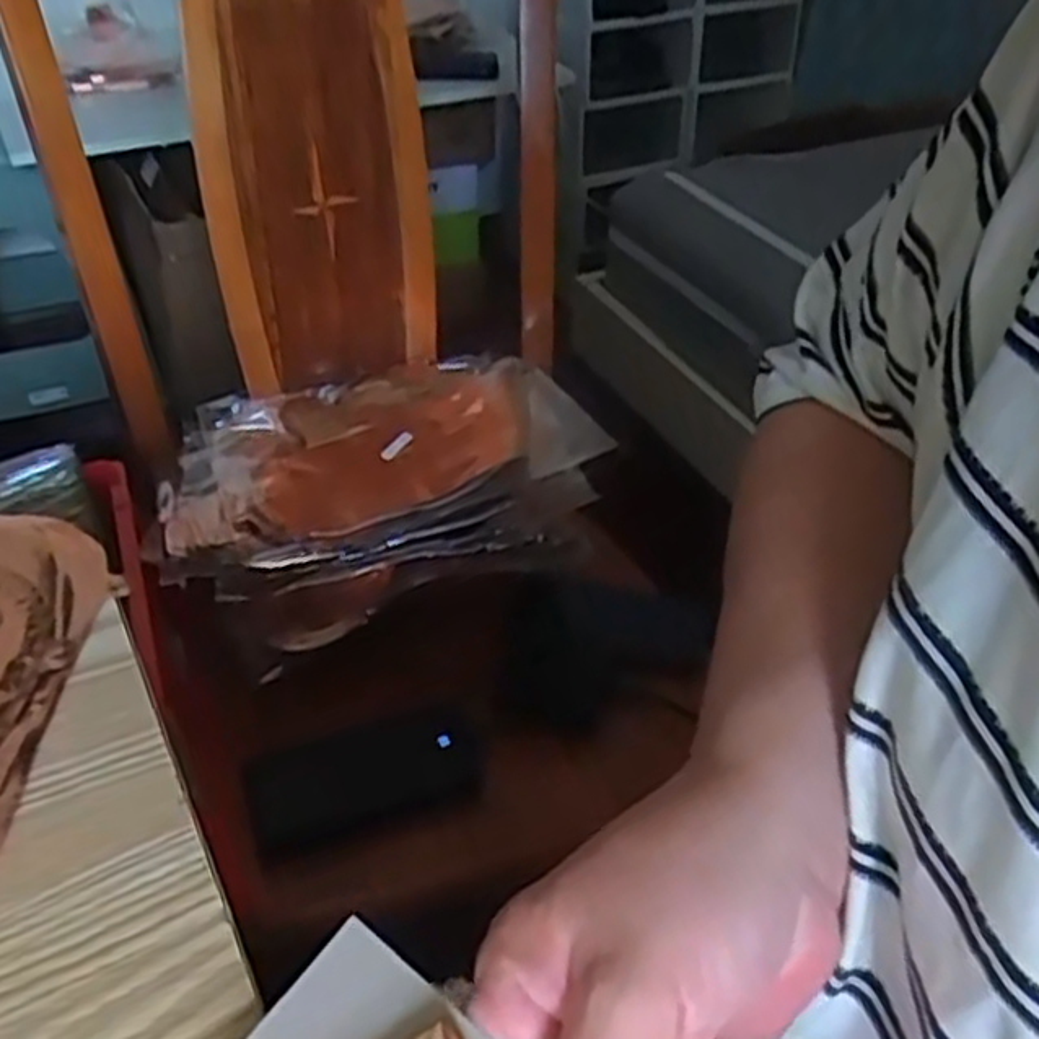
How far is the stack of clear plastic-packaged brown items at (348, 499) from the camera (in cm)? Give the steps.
Edge pixels: (160, 580), (583, 410)
True size ≈ 38.1 cm
Size in pixels = √((583 - 160)² + (580 - 410)²) = 456 px
Focal length ≈ 1080 px
Depth = focal length · true size / size in pixels = 1080 · 38.1 / 456 = 90.2 cm
